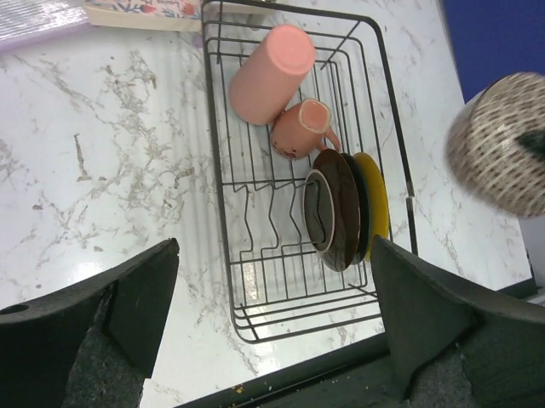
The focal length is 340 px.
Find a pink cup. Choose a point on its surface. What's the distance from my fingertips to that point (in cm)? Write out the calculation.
Where the fingertips would meet: pixel (273, 247), depth ≈ 14.9 cm
Pink cup: pixel (267, 80), depth ≈ 38.6 cm
Ahead = object depth − fingertip depth = 38.6 − 14.9 = 23.7 cm
Right of the fingertips ≈ -0.9 cm
Down from the fingertips ≈ -16.4 cm
Straight-line distance = √(ahead² + right² + down²) = √(23.7² + (-0.9)² + (-16.4)²) = 28.8 cm
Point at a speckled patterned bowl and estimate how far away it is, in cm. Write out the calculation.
Position in the image: (496, 136)
Edge pixels: (495, 82), (495, 205)
Size in the image = 205 − 82 = 123 px
Real size ≈ 9.9 cm
Distance from the camera = focal length × real size ÷ size in the image = 340 × 9.9 ÷ 123 = 27.4 cm
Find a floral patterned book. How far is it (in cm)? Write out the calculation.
Position in the image: (146, 14)
Edge pixels: (88, 15), (200, 15)
Size in the image = 200 − 88 = 112 px
Real size ≈ 12.4 cm
Distance from the camera = focal length × real size ÷ size in the image = 340 × 12.4 ÷ 112 = 37.6 cm
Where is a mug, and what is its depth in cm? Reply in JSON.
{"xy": [298, 133], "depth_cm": 42.5}
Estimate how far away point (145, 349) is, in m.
0.112
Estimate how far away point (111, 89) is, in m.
0.445
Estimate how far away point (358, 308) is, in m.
0.525
